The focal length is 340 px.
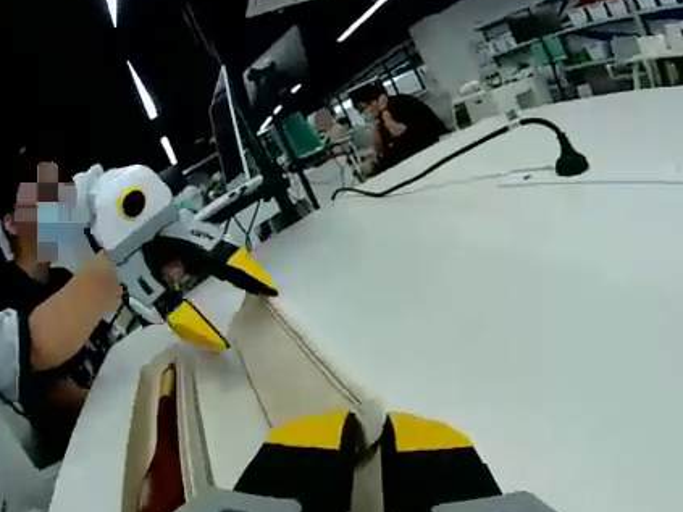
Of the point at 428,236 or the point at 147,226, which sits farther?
the point at 428,236

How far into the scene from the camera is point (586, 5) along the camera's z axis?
2.571 m

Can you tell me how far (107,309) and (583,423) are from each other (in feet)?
1.293

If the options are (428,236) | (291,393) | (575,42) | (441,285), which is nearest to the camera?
(291,393)

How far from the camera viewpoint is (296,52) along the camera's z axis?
1.624m

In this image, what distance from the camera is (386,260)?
306 millimetres

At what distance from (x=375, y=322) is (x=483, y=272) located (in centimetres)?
8.0

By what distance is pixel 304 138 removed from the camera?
1776 mm

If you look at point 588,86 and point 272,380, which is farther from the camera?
point 588,86

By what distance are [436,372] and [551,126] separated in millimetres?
273

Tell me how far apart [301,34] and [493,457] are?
1966 millimetres

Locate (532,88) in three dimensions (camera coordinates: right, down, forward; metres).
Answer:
(2.002, -1.829, 2.917)

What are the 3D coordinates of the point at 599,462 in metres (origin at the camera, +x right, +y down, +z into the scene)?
(0.081, 0.067, 0.070)

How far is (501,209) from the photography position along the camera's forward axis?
11.27 inches

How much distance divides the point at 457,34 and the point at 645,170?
5.675 meters

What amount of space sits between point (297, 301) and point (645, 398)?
0.941 ft

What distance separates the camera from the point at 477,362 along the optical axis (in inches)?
5.70

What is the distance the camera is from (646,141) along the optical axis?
251mm

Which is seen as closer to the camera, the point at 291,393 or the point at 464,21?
the point at 291,393

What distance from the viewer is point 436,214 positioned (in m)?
0.358

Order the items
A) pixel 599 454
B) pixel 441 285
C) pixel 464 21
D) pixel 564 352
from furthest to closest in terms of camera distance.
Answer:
pixel 464 21 → pixel 441 285 → pixel 564 352 → pixel 599 454

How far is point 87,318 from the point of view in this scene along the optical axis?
0.957 ft

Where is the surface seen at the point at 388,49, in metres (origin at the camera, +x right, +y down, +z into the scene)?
(0.728, -3.540, 5.018)
